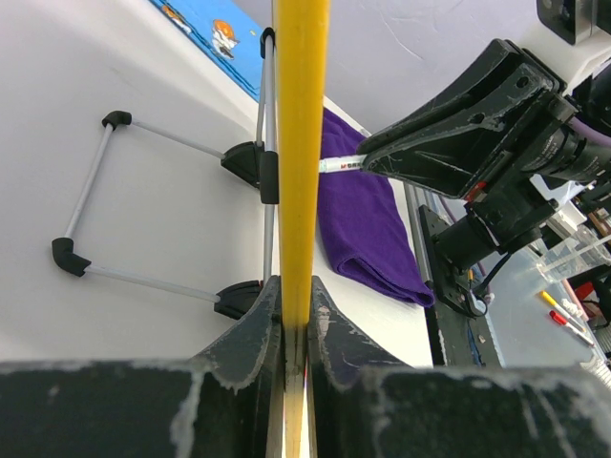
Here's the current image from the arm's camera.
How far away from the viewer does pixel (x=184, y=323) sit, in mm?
~258 millimeters
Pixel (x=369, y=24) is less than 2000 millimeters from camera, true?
Yes
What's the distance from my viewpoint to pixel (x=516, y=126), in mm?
~270 millimeters
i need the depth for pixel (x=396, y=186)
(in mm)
~656 millimeters
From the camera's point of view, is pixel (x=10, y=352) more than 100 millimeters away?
Yes
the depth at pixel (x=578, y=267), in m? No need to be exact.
~0.90 meters
